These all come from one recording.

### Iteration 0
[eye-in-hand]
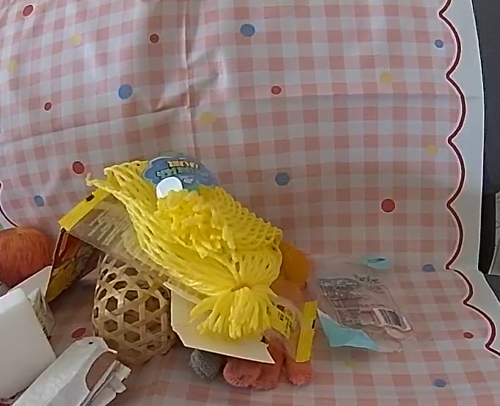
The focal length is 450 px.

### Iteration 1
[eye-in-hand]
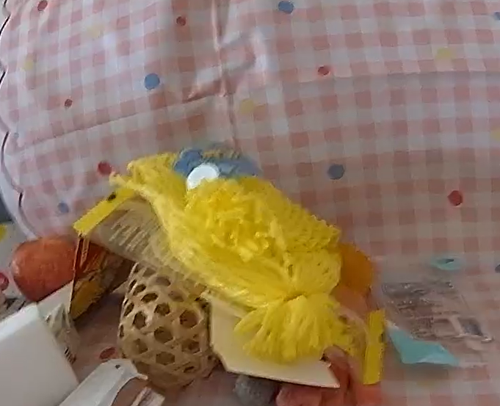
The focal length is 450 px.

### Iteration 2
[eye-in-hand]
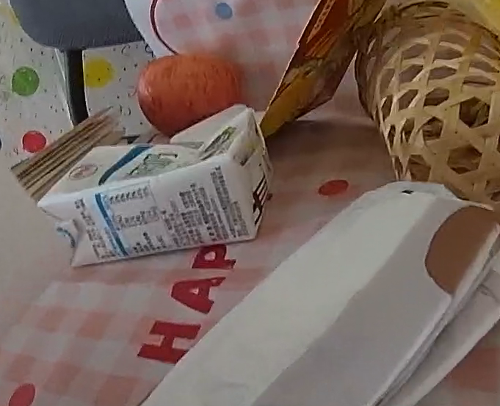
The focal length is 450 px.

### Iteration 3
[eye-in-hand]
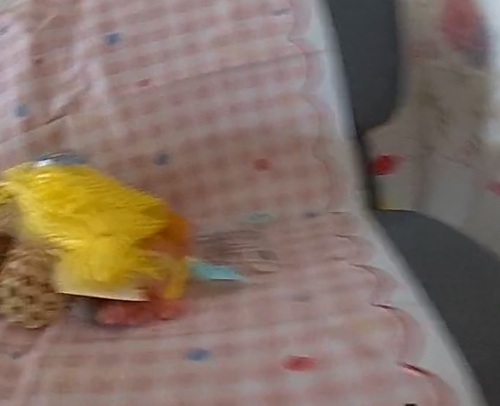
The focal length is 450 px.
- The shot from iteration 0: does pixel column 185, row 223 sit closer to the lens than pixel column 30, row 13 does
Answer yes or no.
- Yes
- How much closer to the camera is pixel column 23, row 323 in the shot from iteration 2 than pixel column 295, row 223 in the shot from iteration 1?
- 9 centimetres
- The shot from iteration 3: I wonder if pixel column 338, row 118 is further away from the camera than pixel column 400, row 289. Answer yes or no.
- Yes
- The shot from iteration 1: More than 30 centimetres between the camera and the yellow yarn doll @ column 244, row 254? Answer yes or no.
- No
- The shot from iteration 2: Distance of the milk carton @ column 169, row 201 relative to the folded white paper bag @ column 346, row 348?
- About 11 centimetres
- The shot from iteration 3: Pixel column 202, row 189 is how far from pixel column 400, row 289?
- About 28 centimetres
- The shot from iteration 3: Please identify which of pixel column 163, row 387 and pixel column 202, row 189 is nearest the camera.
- Pixel column 163, row 387
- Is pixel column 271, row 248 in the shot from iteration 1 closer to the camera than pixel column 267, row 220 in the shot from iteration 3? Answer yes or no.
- Yes
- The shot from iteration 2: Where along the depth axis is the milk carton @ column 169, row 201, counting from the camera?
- About 19 centimetres
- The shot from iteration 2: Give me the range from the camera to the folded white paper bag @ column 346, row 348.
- About 11 centimetres
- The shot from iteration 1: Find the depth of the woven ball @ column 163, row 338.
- About 27 centimetres
